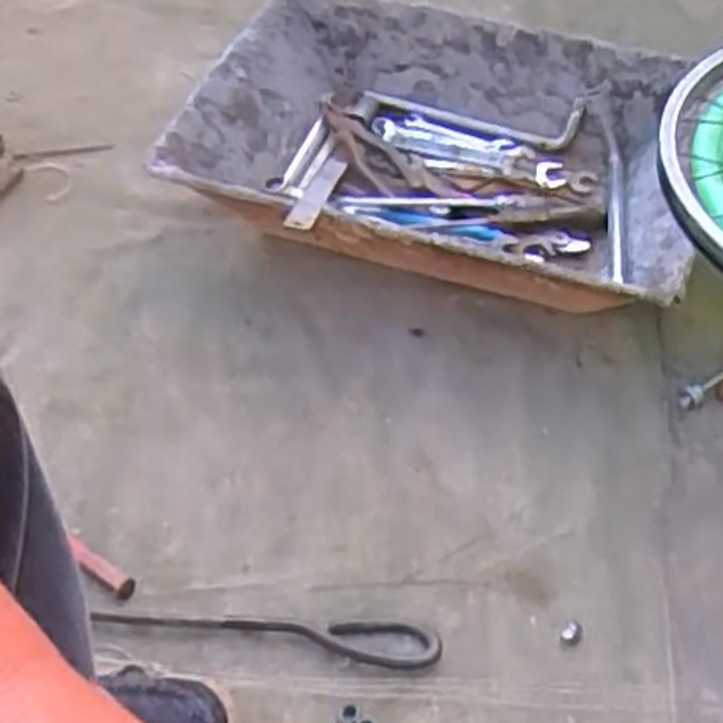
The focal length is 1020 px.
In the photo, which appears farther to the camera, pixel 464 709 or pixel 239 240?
pixel 239 240

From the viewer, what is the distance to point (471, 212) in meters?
0.937

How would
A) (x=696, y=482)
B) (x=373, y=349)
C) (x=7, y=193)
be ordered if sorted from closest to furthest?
(x=696, y=482)
(x=373, y=349)
(x=7, y=193)

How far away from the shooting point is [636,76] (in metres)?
0.935

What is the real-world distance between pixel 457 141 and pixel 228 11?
0.364m

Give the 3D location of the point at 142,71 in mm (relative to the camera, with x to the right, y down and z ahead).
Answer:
(-248, -329, 1148)

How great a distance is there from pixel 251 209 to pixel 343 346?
0.618ft

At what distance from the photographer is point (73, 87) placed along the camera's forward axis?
1.142 m

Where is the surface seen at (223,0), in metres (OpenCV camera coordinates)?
(-0.168, -0.437, 1.217)

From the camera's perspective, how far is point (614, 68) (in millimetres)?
938

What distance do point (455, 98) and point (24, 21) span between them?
22.12 inches

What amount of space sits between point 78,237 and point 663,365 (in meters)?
0.572

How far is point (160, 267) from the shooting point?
97.6cm

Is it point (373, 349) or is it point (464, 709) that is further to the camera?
point (373, 349)

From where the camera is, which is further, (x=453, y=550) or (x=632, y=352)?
(x=632, y=352)

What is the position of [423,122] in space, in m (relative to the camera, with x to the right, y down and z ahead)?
(0.064, -0.246, 1.032)

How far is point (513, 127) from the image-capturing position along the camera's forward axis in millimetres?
1017

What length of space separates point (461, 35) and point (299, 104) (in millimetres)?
188

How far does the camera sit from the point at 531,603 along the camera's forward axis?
0.753 m

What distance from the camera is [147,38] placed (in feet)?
3.929

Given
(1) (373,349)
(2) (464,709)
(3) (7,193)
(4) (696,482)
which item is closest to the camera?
(2) (464,709)

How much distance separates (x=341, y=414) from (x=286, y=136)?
315 mm

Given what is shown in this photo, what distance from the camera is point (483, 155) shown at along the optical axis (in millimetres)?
1003
